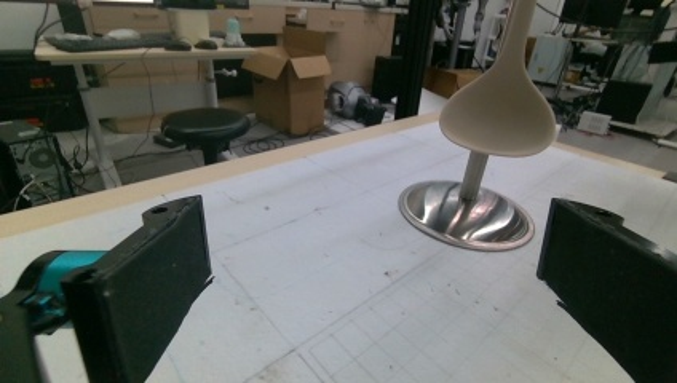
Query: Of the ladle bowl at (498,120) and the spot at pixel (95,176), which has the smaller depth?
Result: ladle bowl at (498,120)
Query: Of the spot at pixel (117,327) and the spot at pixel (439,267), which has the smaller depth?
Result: spot at pixel (117,327)
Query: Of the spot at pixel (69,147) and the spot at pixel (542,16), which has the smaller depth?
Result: spot at pixel (69,147)
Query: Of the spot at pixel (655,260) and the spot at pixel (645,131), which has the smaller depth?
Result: spot at pixel (655,260)
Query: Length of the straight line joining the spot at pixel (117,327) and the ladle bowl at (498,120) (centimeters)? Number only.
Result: 31.6
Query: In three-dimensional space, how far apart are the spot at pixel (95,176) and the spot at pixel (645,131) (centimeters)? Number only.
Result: 397.4
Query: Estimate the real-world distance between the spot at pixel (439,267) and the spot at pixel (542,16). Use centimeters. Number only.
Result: 429.7
